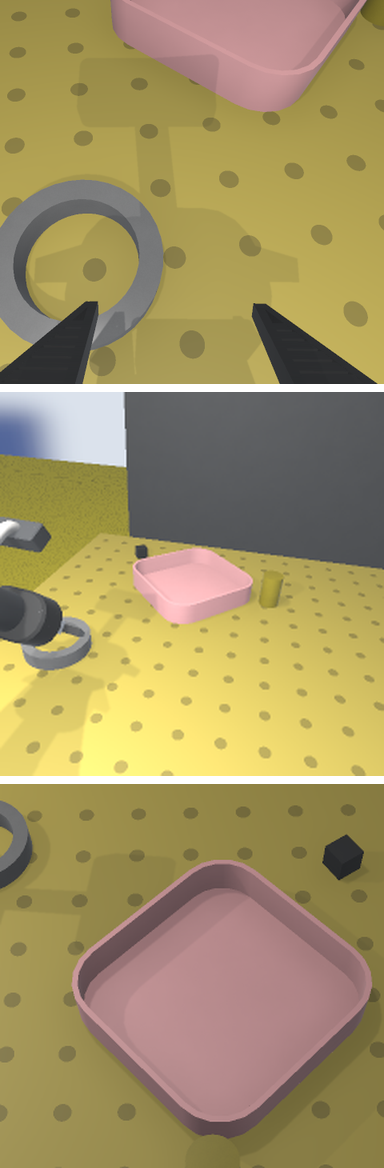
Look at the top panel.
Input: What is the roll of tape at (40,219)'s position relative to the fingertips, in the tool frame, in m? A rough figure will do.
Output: left 0.08 meters, up 0.00 meters and forward 0.09 meters
